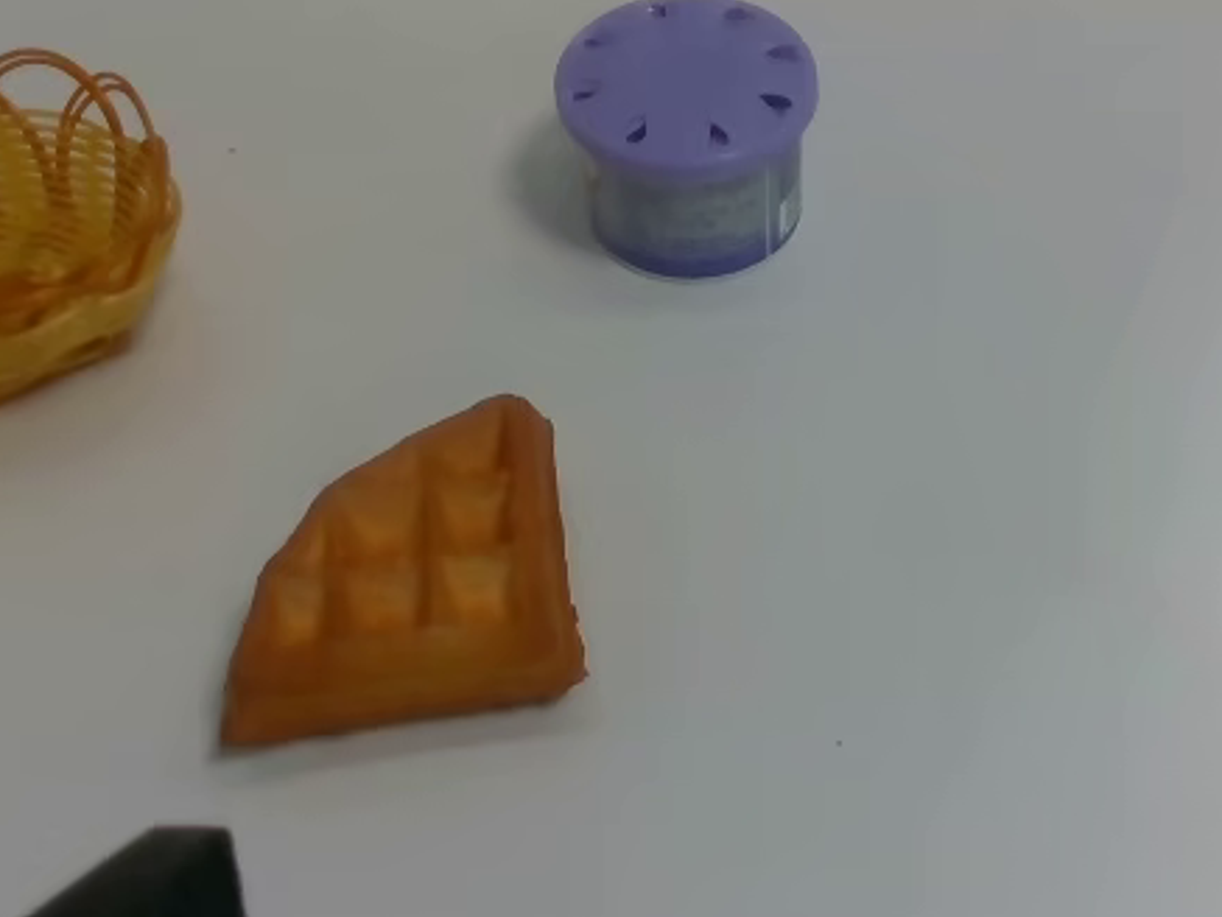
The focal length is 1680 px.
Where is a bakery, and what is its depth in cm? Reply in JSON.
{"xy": [409, 582], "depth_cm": 40.9}
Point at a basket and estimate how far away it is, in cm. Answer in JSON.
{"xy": [29, 230], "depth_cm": 50.1}
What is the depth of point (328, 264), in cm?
51.9
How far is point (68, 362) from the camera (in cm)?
48.3
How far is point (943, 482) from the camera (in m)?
0.469
